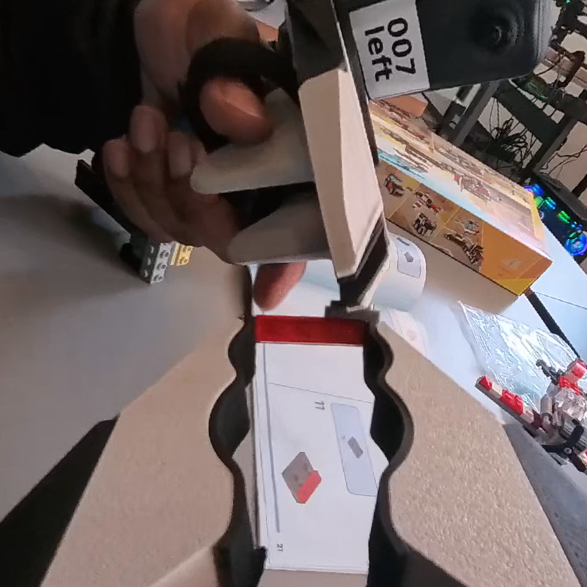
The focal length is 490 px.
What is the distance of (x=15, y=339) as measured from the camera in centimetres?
21.5

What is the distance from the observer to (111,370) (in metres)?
0.222

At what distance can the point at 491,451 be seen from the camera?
8.3 cm

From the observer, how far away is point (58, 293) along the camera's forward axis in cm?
24.5

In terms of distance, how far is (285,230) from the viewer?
18.5 centimetres

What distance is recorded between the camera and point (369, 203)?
0.455 feet

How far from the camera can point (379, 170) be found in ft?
1.531

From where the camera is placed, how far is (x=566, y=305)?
1.722 feet
